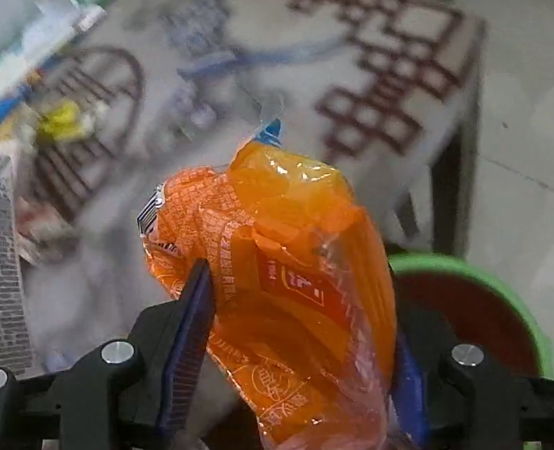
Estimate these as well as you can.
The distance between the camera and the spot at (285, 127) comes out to 16.3 inches.
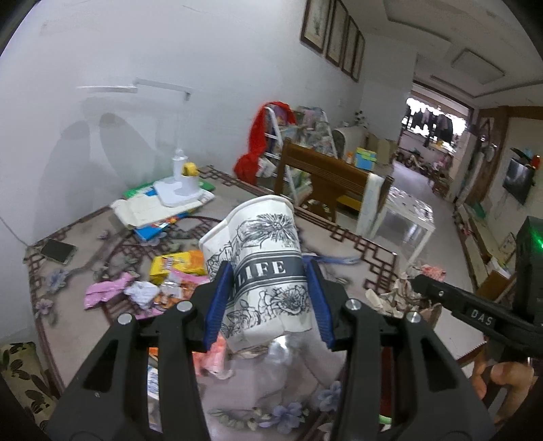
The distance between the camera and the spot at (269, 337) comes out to 3.7 inches.
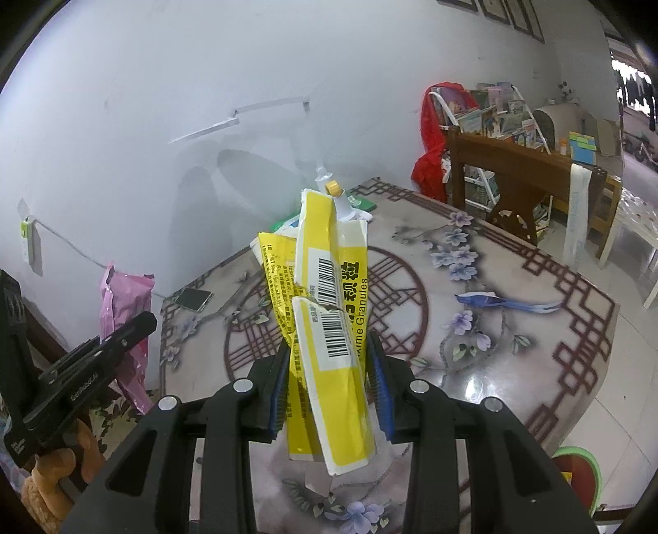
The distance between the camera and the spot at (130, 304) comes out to 6.0 inches.
